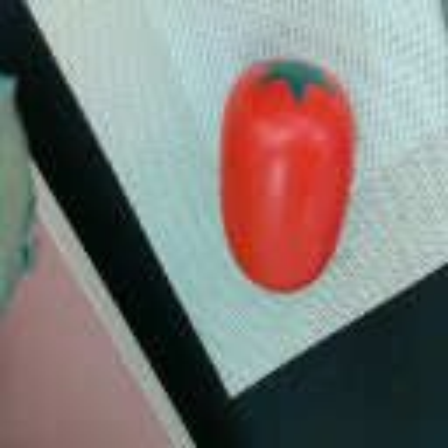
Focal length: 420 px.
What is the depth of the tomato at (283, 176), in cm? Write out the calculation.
Actual size ~ 4.2 cm
Edges: (222, 176), (351, 176)
Size in the image = 351 - 222 = 129 px
Distance from the camera = focal length * actual size / size in the image = 420 * 4.2 / 129 = 13.7 cm
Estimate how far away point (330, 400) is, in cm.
21.4
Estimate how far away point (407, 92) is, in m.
0.168
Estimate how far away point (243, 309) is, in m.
0.199
